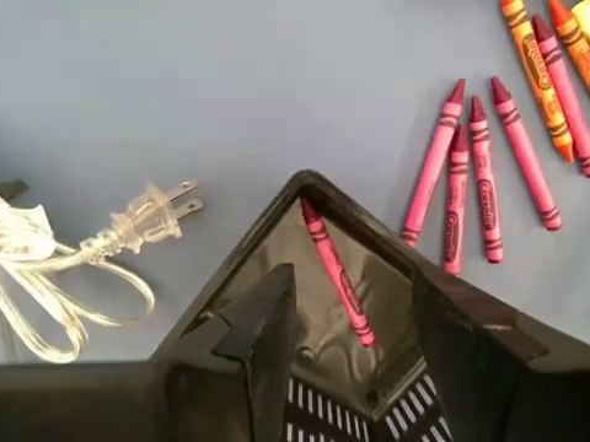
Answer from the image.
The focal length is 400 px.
### how far left-right is the black tray seen at [328, 356] relative to the hand
(in metres)
left: 0.002m

### How far ahead along the tool axis is the black tray seen at [328, 356] from the TCP (metres)?
approx. 0.090m

